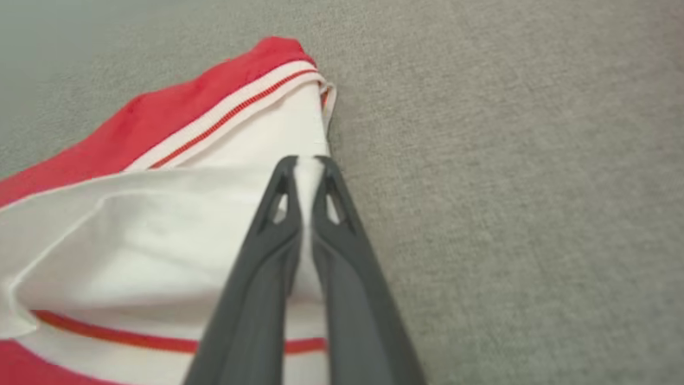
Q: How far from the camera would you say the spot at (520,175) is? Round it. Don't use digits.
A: fourteen centimetres
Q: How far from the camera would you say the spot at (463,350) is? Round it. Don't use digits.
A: eleven centimetres
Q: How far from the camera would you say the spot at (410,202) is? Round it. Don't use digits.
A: fourteen centimetres
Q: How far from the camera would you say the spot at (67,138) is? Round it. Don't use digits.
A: twenty-two centimetres
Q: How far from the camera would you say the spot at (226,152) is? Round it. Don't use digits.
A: fourteen centimetres
